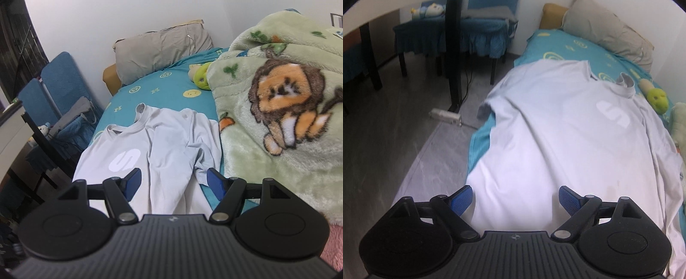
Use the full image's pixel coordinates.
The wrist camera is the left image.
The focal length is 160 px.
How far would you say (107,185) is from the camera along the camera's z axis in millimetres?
84

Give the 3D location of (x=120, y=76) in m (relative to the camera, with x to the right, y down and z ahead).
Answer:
(-0.372, -0.393, 1.020)

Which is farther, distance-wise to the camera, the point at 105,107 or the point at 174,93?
the point at 105,107

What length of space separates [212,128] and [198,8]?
1.135 meters

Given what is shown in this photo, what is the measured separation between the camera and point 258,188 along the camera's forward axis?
83 mm

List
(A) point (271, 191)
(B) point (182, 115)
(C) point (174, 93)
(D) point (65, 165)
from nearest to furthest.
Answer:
(A) point (271, 191) < (B) point (182, 115) < (C) point (174, 93) < (D) point (65, 165)

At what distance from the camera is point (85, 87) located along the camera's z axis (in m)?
1.147

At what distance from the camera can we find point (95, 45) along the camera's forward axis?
1.009 metres

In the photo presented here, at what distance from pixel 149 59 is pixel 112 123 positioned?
0.543 meters

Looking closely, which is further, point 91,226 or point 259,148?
point 259,148

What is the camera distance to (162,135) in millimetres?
389

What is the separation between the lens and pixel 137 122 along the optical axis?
463mm

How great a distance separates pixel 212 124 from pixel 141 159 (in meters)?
0.190

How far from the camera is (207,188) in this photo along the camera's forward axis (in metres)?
0.260

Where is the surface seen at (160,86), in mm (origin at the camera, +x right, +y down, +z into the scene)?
(-68, -228, 755)

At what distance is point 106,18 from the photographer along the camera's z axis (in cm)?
90.0

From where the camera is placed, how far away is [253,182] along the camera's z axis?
20.9 centimetres

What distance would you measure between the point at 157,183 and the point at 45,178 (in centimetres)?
148.1

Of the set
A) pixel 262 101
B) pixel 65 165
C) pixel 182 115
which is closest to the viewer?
pixel 262 101

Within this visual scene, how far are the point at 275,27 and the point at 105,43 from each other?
118.3 centimetres

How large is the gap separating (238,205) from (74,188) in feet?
0.291

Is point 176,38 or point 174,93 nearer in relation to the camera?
point 174,93

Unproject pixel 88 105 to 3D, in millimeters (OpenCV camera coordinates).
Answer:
(-626, -202, 1029)
